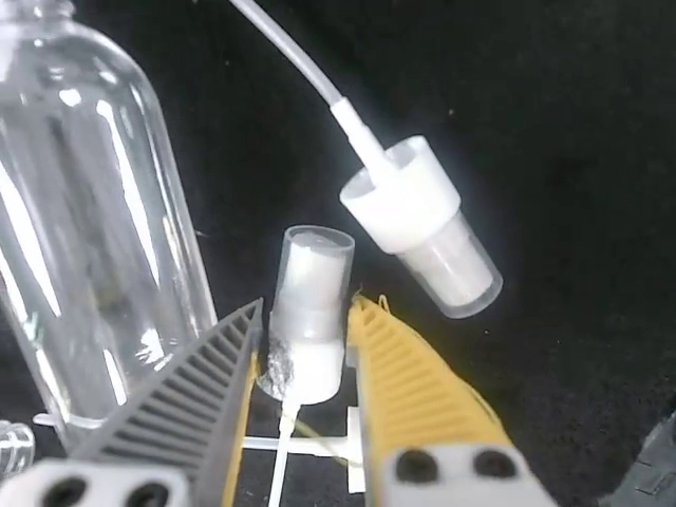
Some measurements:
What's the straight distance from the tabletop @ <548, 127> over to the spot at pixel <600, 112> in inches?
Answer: 0.5
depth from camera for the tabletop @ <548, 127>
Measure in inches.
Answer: 4.8
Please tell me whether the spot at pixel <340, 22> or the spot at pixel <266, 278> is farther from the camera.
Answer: spot at pixel <266, 278>
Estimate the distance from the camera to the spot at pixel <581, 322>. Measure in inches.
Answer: 5.4
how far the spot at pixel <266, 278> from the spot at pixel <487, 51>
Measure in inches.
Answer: 3.3
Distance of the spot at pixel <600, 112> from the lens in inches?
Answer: 4.8
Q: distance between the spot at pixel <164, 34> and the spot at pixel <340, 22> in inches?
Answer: 1.8
